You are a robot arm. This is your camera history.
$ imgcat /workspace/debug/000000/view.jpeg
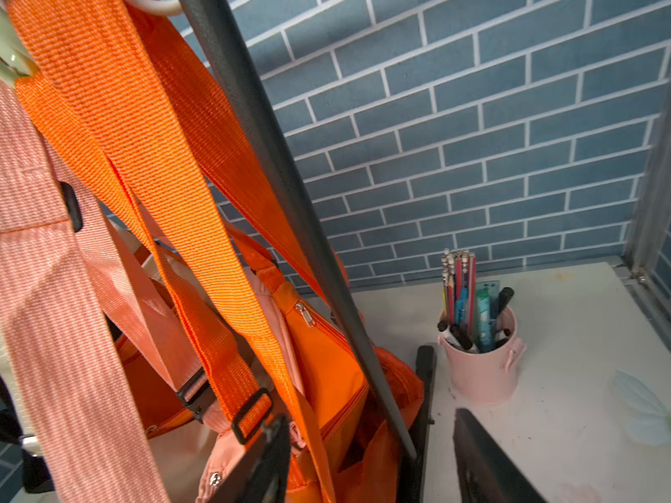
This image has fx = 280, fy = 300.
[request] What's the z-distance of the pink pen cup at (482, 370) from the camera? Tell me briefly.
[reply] Looks like 32.5 centimetres.
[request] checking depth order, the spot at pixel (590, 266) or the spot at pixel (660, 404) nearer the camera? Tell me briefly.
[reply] The spot at pixel (660, 404), by the look of it.
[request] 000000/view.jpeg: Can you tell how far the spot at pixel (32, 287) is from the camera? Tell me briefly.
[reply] Looks like 16.2 centimetres.
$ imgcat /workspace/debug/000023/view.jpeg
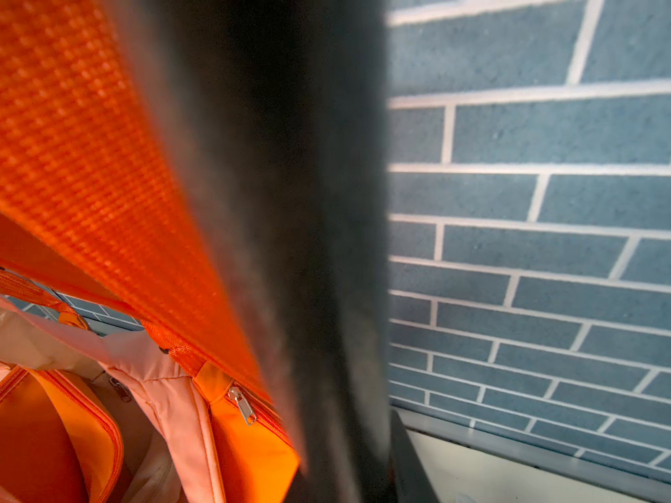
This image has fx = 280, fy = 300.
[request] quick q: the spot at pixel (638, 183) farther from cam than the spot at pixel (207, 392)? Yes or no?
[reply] No
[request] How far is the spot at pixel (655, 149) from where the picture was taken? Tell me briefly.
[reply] 15.4 centimetres or so.
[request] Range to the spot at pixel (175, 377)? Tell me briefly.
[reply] That's 24.4 centimetres.
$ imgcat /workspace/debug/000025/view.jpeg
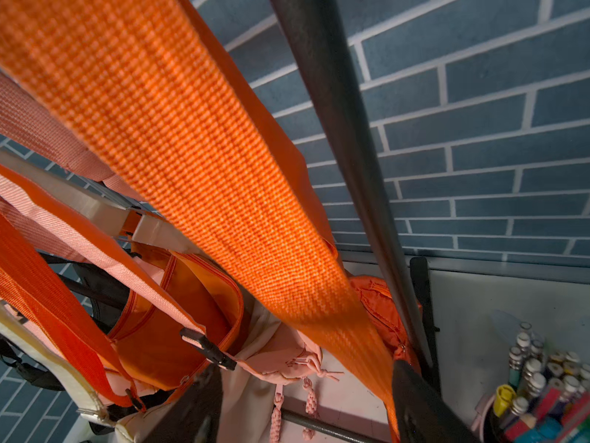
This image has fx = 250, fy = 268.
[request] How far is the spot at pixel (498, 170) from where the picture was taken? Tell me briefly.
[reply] That's 26.8 centimetres.
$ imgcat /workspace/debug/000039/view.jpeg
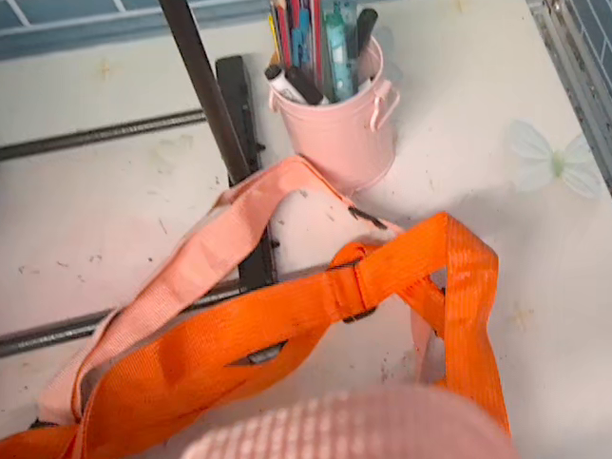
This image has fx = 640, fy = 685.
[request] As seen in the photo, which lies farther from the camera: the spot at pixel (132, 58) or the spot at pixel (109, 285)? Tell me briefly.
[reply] The spot at pixel (132, 58), by depth.
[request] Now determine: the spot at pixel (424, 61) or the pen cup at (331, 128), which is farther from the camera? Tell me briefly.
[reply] Farther: the spot at pixel (424, 61)
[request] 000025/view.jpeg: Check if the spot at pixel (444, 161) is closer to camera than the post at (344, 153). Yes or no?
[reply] No
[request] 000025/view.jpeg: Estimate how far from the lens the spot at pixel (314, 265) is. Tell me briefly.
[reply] Somewhere near 8.6 centimetres.
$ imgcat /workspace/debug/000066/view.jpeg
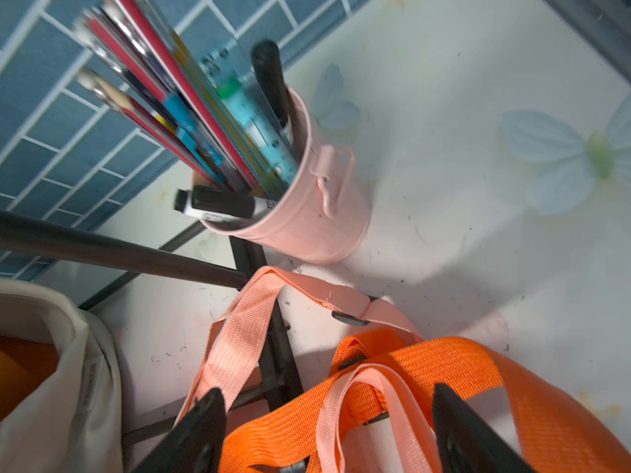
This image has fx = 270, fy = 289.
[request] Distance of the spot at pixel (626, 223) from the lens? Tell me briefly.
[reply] 16.3 centimetres.
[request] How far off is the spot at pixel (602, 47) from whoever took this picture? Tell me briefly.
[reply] It's 19.3 centimetres away.
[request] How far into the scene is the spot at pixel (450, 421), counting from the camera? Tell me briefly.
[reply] Close to 7.7 centimetres.
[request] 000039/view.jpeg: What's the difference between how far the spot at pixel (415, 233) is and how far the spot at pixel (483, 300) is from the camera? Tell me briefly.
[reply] by 6.7 centimetres
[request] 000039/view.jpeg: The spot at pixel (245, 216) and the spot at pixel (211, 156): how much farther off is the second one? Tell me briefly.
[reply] My estimate is 10.2 centimetres.
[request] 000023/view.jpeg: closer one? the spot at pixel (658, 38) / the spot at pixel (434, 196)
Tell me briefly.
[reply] The spot at pixel (658, 38) is nearer the lens.
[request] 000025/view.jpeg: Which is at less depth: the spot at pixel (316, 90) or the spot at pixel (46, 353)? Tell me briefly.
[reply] The spot at pixel (316, 90) is the nearer one.
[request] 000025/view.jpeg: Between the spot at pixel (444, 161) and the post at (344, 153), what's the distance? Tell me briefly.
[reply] My estimate is 25.1 centimetres.
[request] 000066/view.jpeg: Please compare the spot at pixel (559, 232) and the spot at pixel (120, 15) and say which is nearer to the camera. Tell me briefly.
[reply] The spot at pixel (120, 15), by the look of it.
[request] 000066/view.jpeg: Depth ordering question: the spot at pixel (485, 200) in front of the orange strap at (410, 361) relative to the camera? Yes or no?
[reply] No
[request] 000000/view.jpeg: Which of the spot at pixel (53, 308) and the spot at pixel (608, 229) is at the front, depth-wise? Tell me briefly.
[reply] The spot at pixel (53, 308) is nearer the lens.
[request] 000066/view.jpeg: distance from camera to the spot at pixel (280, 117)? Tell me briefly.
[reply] I'd say 16.7 centimetres.
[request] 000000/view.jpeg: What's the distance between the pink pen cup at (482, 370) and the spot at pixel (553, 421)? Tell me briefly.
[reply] approx 11.7 centimetres
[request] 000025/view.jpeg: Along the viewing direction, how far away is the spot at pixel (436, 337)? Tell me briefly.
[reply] 34.8 centimetres from the camera.
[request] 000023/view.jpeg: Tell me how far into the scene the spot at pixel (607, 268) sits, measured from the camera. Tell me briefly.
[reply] Estimated at 19.8 centimetres.
